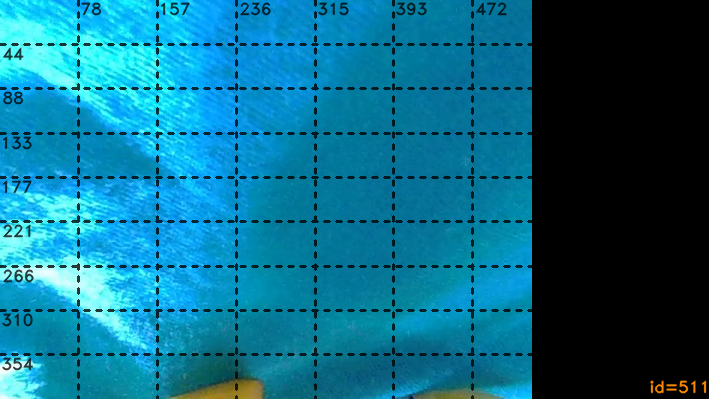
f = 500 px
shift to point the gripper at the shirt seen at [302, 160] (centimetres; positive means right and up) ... [-0.3, 5.3]
